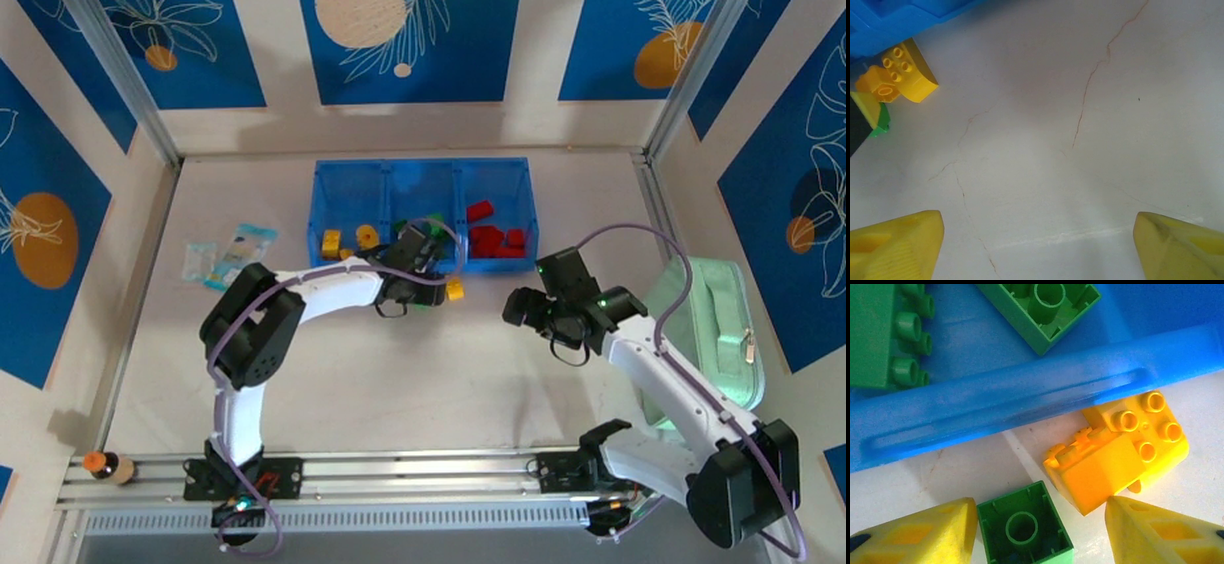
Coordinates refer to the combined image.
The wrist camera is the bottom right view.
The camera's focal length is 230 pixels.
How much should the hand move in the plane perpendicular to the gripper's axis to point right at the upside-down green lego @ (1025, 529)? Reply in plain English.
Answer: Adjust 6 mm to the left and 10 mm down.
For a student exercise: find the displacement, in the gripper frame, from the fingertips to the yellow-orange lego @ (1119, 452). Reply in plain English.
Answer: 33 mm to the right, 19 mm up and 13 mm forward, relative to the hand.
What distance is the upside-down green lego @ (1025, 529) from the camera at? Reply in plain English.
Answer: I'd estimate 96 mm.
